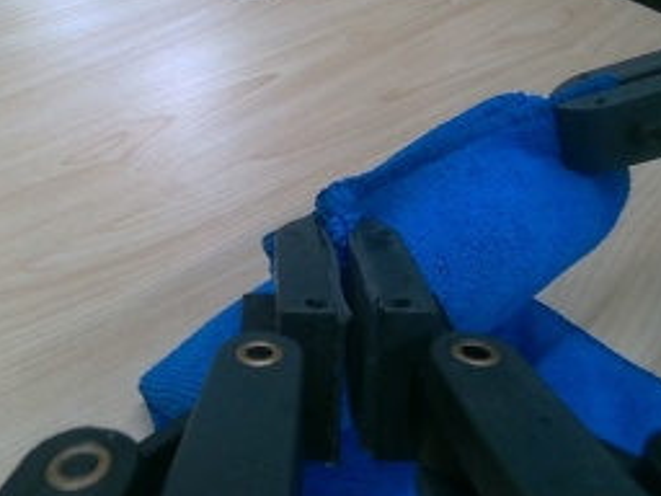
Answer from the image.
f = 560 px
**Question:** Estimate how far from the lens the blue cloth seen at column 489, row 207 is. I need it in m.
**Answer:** About 0.146 meters from the camera.

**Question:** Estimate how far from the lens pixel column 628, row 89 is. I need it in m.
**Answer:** About 0.162 meters from the camera.

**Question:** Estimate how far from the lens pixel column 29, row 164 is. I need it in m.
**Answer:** About 0.245 meters from the camera.

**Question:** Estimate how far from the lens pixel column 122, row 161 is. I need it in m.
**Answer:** About 0.256 meters from the camera.

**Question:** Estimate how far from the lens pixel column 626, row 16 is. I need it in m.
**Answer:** About 0.444 meters from the camera.

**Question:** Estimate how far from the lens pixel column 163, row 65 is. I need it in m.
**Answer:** About 0.312 meters from the camera.

